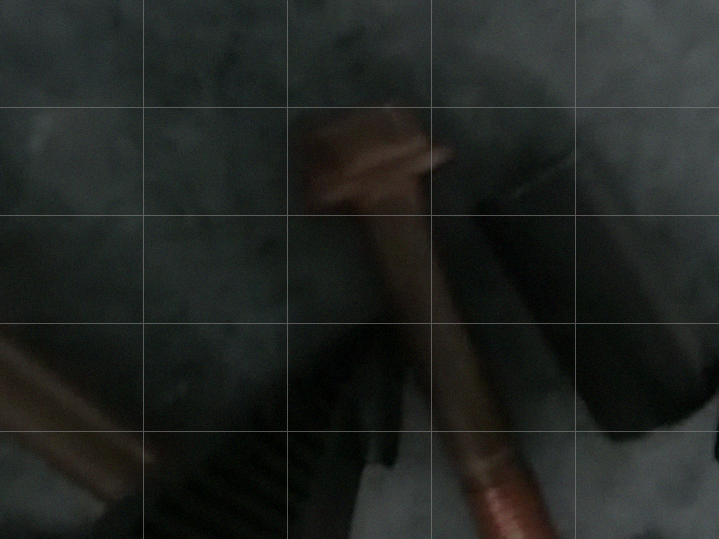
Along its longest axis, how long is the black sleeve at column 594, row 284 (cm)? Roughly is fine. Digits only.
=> 3
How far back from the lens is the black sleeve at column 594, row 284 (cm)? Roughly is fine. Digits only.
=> 11
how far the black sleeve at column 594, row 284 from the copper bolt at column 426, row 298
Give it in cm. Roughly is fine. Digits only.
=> 2
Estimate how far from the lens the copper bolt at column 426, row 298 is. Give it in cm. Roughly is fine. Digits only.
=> 11
